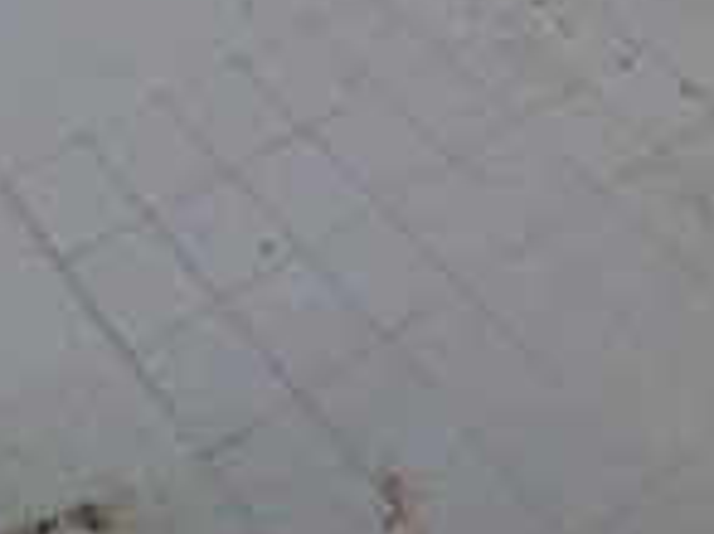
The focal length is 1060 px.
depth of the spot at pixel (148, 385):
18.0 cm.
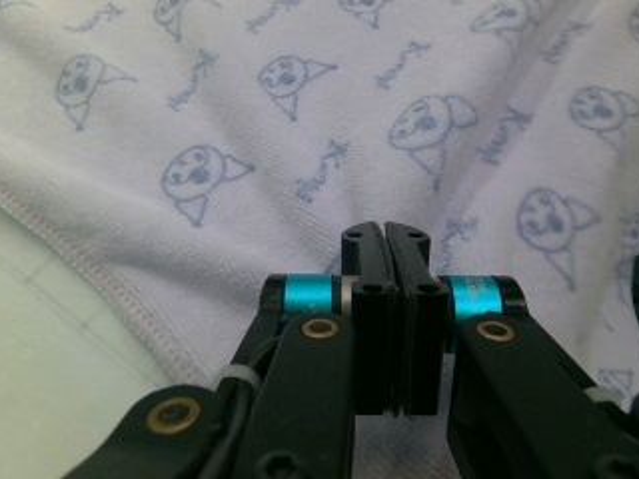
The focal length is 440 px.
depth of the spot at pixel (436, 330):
7.8 cm.
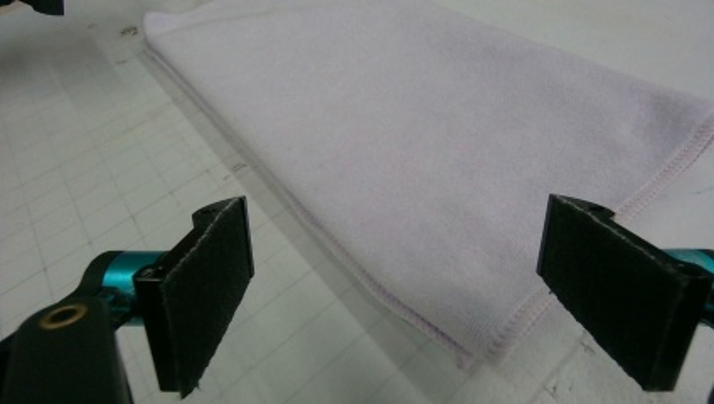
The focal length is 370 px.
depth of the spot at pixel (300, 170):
20.9 cm.
